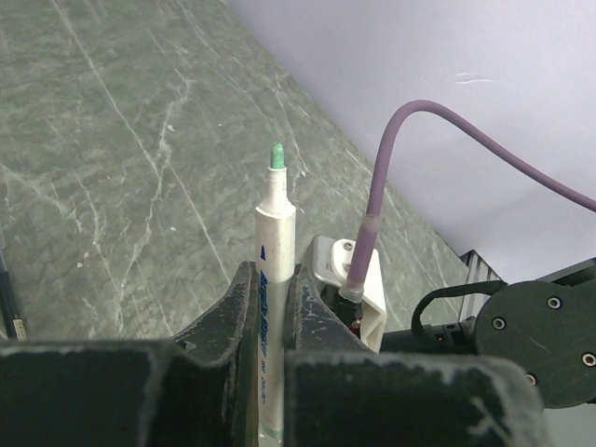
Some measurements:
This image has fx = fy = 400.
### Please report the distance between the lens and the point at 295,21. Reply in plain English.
The range from the camera to the point at 295,21 is 754 millimetres.

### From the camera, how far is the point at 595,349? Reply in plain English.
The camera depth at the point at 595,349 is 175 millimetres.

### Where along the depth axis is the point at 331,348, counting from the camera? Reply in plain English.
The distance between the lens and the point at 331,348 is 76 millimetres.

